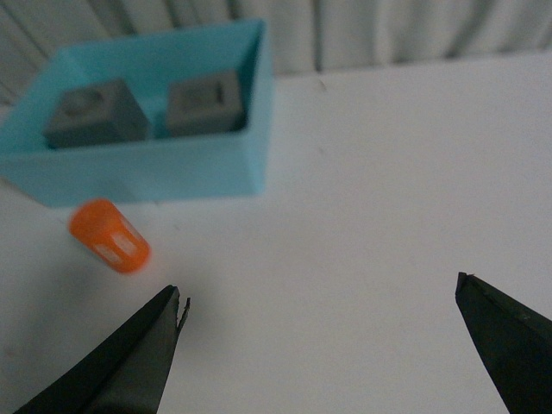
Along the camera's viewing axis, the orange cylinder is 32.2 cm out.
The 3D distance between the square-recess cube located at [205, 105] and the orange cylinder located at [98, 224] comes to 19.1 cm.
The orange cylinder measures 4.2 cm across.
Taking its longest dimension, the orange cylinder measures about 8.9 cm.
